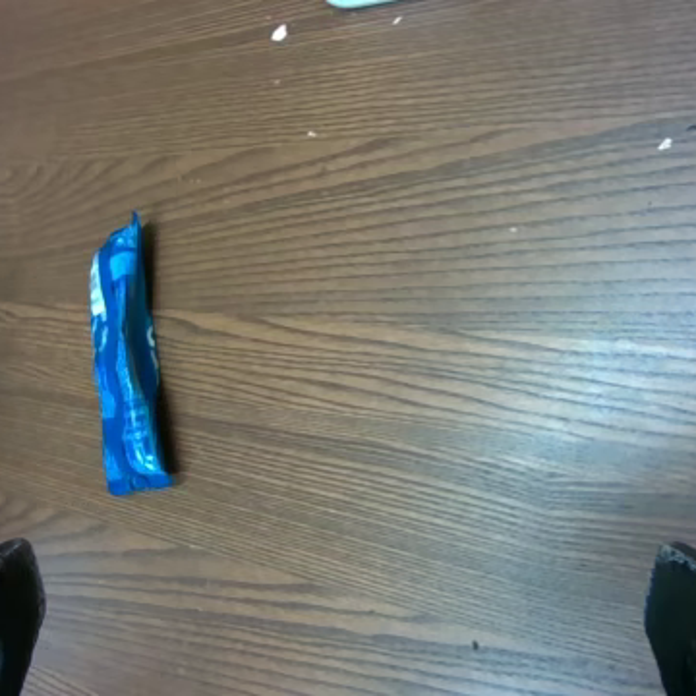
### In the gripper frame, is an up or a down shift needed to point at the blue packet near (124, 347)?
down

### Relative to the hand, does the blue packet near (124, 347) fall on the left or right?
left

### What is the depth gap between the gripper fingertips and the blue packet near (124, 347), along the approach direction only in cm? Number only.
32.1

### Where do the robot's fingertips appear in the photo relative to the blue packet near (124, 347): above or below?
below

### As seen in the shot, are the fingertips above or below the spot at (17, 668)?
above

